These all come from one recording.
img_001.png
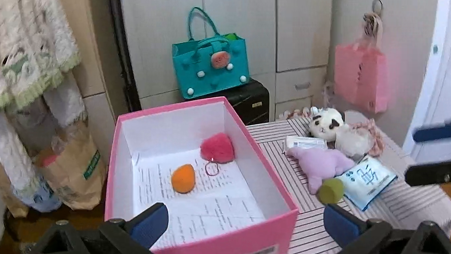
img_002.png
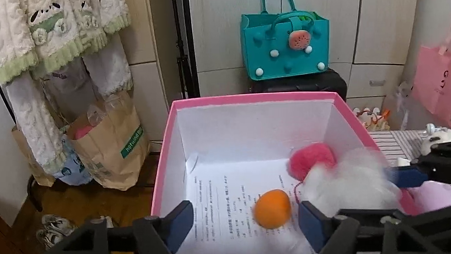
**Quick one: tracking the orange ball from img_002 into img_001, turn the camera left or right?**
left

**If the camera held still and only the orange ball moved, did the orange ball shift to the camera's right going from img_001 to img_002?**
yes

